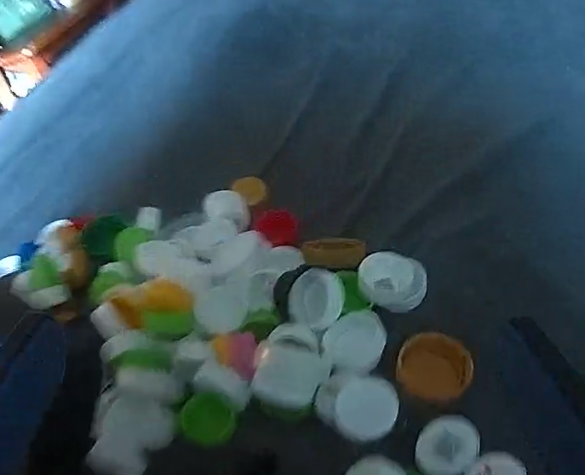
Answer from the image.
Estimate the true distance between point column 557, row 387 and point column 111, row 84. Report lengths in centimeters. 62.8 cm
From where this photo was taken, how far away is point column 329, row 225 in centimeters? 36.7 cm
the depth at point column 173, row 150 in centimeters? 47.4 cm
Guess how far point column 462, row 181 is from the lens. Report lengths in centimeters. 36.4 cm
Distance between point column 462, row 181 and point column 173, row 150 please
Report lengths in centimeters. 26.2 cm
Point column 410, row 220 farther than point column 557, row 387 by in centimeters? 26.9 cm
